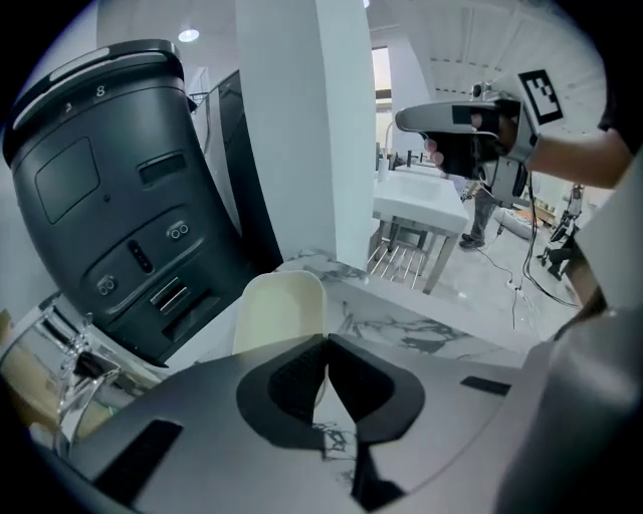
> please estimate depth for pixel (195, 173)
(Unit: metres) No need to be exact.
About 0.30 m.
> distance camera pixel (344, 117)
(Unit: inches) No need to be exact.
About 8 in.
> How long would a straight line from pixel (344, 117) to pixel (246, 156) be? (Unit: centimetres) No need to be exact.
About 41 cm.
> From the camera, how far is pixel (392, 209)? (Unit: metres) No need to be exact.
About 0.43 m.
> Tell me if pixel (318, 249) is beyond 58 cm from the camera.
No.
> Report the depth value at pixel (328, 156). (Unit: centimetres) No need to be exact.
About 22 cm.
